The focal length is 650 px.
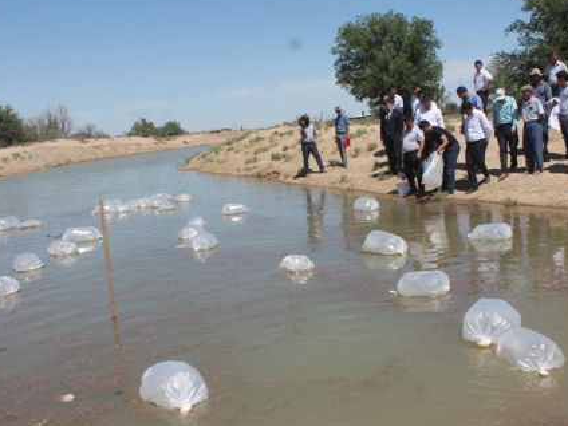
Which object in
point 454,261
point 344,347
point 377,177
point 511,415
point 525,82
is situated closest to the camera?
point 511,415

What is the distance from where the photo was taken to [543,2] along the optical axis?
80.1 feet

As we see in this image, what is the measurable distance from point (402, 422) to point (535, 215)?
7.82 meters

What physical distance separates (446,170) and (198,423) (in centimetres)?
1017

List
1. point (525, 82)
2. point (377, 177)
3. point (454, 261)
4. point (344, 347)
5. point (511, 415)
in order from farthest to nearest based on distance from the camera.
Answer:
1. point (525, 82)
2. point (377, 177)
3. point (454, 261)
4. point (344, 347)
5. point (511, 415)

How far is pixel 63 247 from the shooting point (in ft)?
37.5

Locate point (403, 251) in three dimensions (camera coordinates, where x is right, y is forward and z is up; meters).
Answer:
(1.71, 9.16, -0.54)

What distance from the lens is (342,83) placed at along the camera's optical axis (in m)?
42.6

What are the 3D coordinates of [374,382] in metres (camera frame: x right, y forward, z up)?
(0.70, 5.01, -1.31)

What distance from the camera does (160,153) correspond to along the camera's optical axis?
205ft

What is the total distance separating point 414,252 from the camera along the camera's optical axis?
30.4 ft

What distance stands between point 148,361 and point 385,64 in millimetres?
36820

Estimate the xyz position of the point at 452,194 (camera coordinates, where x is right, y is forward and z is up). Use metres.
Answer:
(3.56, 13.58, 0.38)

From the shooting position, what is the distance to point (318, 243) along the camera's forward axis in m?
10.7

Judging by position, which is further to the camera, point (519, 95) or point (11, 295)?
point (519, 95)

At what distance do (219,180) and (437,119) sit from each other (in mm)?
12814

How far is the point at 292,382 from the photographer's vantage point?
5188mm

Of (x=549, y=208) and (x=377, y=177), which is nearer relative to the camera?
(x=549, y=208)

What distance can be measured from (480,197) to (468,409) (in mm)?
9230

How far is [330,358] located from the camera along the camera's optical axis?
219 inches

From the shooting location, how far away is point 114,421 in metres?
4.85

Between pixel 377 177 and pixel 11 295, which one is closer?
pixel 11 295

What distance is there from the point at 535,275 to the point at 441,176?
612cm
